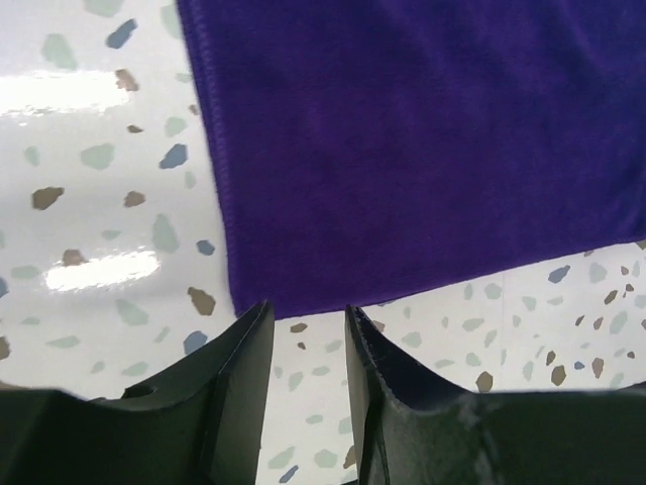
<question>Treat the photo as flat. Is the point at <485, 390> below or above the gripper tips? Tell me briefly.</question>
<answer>The point at <485, 390> appears below the gripper tips in the photo.</answer>
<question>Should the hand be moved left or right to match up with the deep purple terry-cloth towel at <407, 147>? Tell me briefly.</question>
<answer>Measured against the claw, the deep purple terry-cloth towel at <407, 147> lies right.</answer>
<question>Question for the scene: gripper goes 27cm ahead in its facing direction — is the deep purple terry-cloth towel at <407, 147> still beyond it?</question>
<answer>no</answer>
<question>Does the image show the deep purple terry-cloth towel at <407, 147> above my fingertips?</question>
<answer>Yes.</answer>
